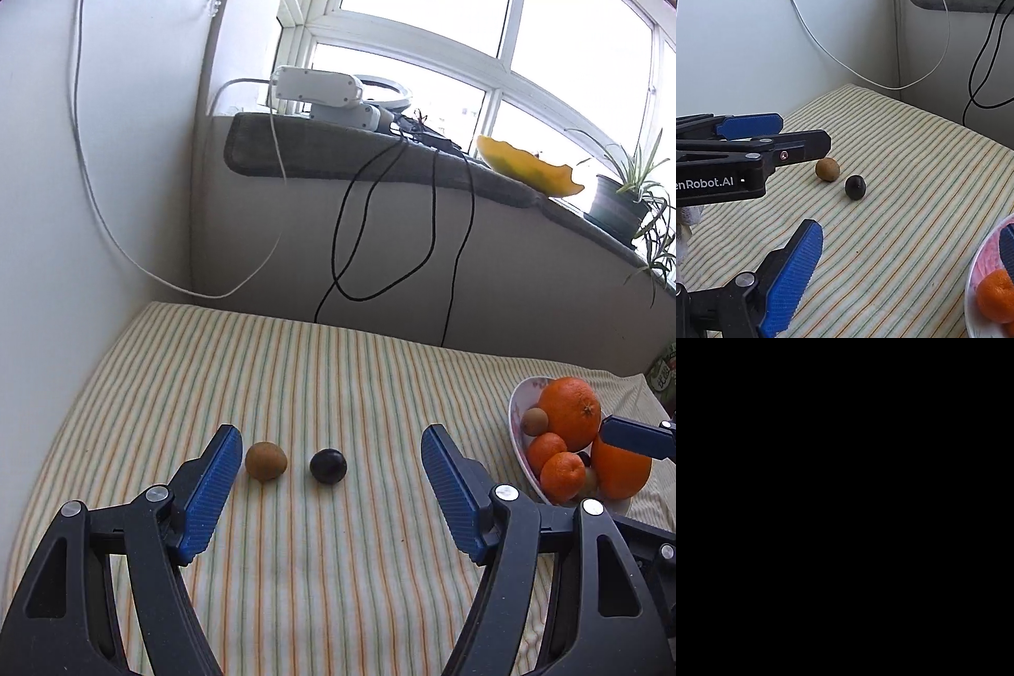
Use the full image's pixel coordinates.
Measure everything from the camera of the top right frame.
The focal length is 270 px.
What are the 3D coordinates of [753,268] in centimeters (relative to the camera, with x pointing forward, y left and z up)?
(23.7, 8.9, -9.3)

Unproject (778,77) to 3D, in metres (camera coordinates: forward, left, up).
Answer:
(0.389, 0.105, 0.134)

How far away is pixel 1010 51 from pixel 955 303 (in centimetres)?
35.2

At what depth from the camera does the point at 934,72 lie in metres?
0.463

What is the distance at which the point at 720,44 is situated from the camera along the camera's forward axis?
0.307 metres

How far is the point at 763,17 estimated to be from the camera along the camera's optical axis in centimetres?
32.6

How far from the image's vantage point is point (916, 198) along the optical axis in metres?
0.260

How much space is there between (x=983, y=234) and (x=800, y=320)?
172 mm

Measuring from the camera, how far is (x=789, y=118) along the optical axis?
415mm

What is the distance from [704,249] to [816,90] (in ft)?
0.995

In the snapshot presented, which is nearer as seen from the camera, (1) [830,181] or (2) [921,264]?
(2) [921,264]

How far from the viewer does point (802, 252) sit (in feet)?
0.327

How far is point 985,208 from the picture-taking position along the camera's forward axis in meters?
0.232

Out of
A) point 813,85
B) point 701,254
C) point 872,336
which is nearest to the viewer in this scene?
point 872,336

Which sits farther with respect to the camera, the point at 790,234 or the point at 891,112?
the point at 891,112

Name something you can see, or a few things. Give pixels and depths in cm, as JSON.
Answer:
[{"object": "floral bowl", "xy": [985, 250], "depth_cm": 17.2}]

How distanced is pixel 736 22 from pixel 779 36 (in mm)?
72

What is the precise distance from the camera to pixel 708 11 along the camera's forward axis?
0.273 m
